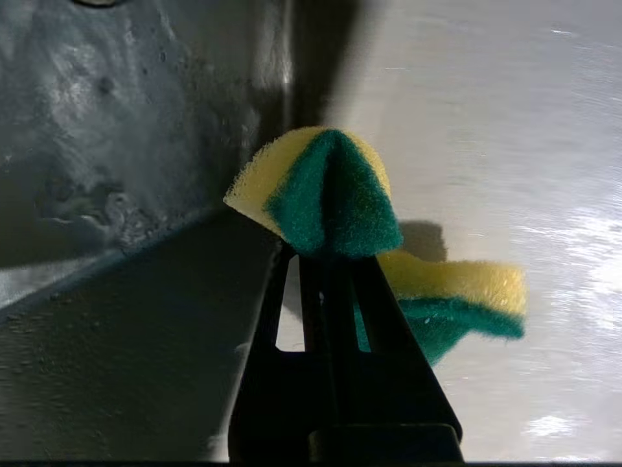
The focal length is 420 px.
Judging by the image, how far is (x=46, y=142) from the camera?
0.985 ft

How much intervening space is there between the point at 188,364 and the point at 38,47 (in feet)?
0.799

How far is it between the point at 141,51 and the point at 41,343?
24.4cm

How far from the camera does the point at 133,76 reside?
0.346 metres

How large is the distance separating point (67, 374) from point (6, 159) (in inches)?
6.10

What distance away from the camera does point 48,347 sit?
0.948ft

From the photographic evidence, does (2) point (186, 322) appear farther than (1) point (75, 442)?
Yes

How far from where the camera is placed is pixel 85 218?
1.119 ft

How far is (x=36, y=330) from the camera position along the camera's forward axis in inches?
11.80

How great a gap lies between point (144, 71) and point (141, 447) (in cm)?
29.1

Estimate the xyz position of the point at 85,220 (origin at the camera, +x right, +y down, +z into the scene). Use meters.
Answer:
(-0.189, -0.011, 0.342)

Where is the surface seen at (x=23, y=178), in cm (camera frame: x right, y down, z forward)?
(-20.9, -4.0, 29.2)

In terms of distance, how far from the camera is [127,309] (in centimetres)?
32.8

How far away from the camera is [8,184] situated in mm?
285

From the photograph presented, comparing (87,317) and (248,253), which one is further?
(248,253)

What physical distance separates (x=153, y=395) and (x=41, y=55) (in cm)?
24.6

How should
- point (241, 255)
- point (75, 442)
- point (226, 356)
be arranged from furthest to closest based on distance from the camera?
point (241, 255) > point (226, 356) > point (75, 442)

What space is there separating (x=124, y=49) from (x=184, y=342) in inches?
9.37

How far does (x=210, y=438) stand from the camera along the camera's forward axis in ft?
0.816

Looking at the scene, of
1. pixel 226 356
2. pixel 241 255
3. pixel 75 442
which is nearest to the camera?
pixel 75 442

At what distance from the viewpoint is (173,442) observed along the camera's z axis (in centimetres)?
24.3

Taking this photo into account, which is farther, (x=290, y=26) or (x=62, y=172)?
(x=290, y=26)

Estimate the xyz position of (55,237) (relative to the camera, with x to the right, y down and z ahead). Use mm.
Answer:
(-205, 3, 323)
